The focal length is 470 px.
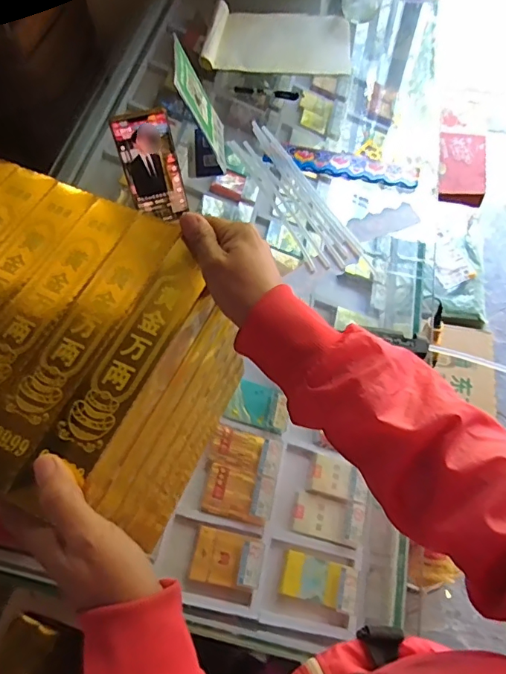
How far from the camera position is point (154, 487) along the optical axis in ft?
1.395

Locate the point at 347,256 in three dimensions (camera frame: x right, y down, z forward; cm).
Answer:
(13.5, -11.4, 66.7)

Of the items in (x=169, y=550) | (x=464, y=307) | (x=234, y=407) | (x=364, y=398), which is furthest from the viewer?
(x=464, y=307)

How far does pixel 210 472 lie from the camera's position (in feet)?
2.173

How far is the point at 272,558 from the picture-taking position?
2.100 feet

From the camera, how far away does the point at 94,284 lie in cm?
36.2

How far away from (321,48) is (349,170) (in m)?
0.320

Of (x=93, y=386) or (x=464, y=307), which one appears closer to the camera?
(x=93, y=386)

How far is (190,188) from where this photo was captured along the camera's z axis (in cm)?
81.5

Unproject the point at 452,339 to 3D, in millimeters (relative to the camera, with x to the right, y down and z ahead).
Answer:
(338, 5, 799)

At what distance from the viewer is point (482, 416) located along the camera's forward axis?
0.315m

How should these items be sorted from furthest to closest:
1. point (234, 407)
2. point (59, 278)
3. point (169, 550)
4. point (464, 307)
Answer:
point (464, 307) > point (234, 407) > point (169, 550) > point (59, 278)

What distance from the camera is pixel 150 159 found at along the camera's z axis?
0.627m

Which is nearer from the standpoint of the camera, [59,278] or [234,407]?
[59,278]

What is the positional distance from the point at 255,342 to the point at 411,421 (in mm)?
117

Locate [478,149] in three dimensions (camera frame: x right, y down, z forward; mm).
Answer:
(502, -417, 1045)

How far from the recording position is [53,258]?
370mm

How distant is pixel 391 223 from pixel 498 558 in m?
0.516

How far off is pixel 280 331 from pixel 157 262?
0.119 metres

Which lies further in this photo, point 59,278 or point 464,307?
point 464,307

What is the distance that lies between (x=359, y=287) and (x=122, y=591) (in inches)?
27.14

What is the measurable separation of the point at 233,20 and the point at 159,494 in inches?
34.60

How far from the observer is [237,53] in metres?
0.866
